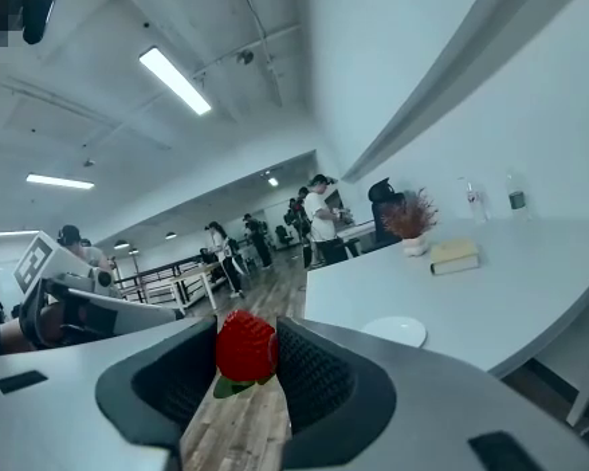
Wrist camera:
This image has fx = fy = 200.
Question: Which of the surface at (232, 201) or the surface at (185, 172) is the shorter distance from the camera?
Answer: the surface at (185, 172)

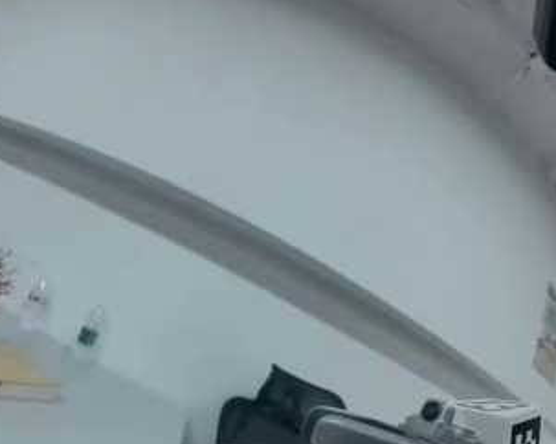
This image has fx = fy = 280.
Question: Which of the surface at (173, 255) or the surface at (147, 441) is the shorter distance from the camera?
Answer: the surface at (147, 441)

